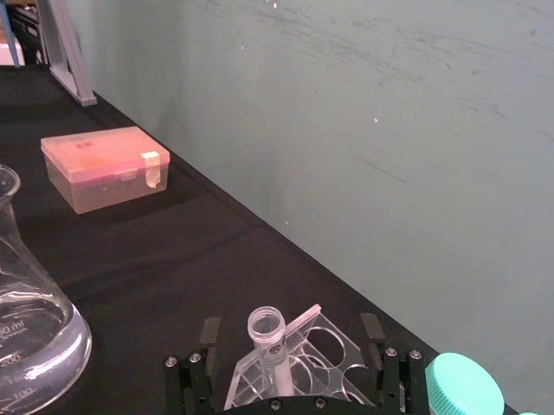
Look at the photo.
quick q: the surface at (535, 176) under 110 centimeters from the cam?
yes

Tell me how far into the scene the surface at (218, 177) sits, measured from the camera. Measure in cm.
roughly 106 centimeters

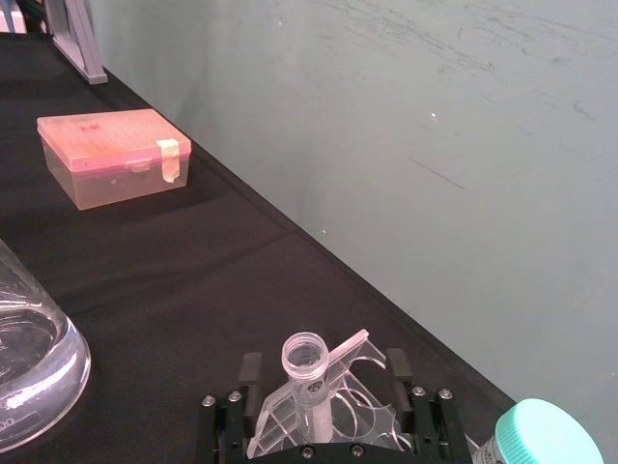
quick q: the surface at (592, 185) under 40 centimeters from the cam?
no

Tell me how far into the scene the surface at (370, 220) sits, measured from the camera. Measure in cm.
roughly 80 centimeters

